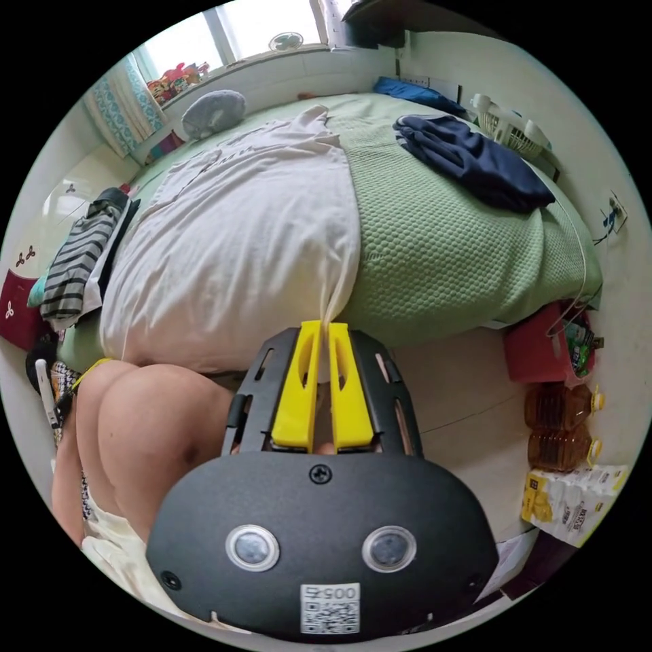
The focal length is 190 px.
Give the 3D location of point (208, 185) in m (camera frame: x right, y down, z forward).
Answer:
(-0.259, -0.310, 0.288)

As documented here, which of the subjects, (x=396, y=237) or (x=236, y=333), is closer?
(x=396, y=237)

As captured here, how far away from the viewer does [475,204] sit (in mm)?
185

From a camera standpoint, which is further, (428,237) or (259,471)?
(428,237)

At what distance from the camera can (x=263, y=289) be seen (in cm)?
19.7

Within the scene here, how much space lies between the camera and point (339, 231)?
189 millimetres

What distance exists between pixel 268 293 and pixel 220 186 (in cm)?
28.5

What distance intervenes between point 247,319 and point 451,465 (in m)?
0.805

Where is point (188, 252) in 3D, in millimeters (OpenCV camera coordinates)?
(-205, -112, 220)

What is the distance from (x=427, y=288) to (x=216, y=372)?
331 mm

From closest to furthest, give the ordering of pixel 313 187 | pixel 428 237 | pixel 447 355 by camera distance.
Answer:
pixel 428 237
pixel 313 187
pixel 447 355

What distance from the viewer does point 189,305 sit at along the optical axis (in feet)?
0.684

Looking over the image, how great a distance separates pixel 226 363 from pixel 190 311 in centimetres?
9.2

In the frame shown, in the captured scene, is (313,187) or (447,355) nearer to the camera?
(313,187)

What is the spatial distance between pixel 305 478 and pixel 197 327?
0.246 m

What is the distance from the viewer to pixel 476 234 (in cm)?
17.8

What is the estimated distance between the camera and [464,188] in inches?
7.60

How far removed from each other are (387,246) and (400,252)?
1.6cm

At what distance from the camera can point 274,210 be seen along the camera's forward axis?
208 mm

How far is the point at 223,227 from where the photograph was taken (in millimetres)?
218

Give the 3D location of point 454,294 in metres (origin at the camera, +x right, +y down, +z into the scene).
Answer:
(0.151, -0.042, 0.195)

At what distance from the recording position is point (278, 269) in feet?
0.638

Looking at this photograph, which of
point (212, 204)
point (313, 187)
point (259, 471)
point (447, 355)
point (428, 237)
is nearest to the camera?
point (259, 471)
